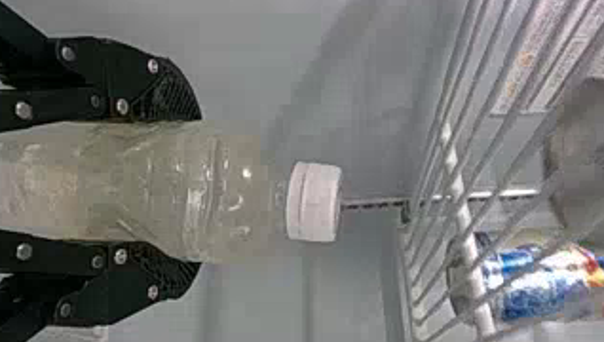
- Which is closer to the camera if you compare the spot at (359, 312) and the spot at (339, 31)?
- the spot at (339, 31)
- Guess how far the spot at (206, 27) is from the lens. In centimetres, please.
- 21.2 centimetres
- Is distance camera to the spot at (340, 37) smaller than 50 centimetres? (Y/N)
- Y
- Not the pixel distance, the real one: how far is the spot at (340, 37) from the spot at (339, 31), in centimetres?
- 0.4 centimetres
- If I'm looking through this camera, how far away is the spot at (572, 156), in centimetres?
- 10.4 centimetres
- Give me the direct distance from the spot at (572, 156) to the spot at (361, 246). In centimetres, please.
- 32.1 centimetres
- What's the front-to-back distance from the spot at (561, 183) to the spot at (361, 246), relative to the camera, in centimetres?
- 30.1 centimetres
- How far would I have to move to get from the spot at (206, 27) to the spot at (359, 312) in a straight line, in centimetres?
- 28.9 centimetres
